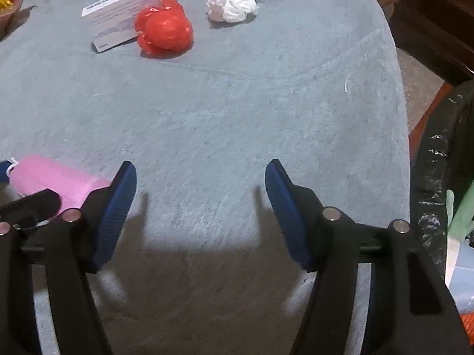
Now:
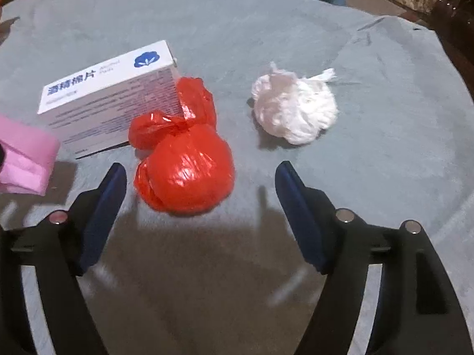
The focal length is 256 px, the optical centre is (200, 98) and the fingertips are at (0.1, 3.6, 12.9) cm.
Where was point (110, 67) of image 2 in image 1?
out of view
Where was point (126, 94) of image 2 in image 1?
[134, 3]
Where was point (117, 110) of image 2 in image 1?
[128, 14]
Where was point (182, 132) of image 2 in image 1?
[164, 12]
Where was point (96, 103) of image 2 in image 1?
[116, 9]
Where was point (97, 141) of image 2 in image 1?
[115, 37]
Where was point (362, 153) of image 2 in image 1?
[278, 26]
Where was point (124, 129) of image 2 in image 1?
[132, 28]
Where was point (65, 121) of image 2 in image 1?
[97, 21]
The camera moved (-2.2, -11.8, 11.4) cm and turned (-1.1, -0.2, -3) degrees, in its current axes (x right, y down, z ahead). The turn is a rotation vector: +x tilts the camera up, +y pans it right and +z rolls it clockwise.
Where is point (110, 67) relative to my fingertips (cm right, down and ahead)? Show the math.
Match in image 1: out of view, so can't triangulate
Depth ≈ 16.7 cm
Right of the camera ≈ -6.2 cm
Down from the camera ≈ -2.1 cm
Offset = (right, down, depth) − fingertips = (-6.2, -2.1, 16.7) − (0.1, 3.6, 12.9) = (-6.3, -5.7, 3.8) cm
Is that point where the fingertips would close? no
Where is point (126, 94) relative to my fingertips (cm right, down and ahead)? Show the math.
Match in image 1: (134, 3)
Lens distortion: too large to triangulate
Depth ≈ 16.2 cm
Right of the camera = (x − centre x) × depth / focal length = (126 − 200) × 16.2 / 256 = -4.7 cm
Down from the camera = (y − centre y) × depth / focal length = (94 − 98) × 16.2 / 256 = -0.3 cm
Offset = (right, down, depth) − fingertips = (-4.7, -0.3, 16.2) − (0.1, 3.6, 12.9) = (-4.8, -3.9, 3.3) cm
Is that point where the fingertips would close? no
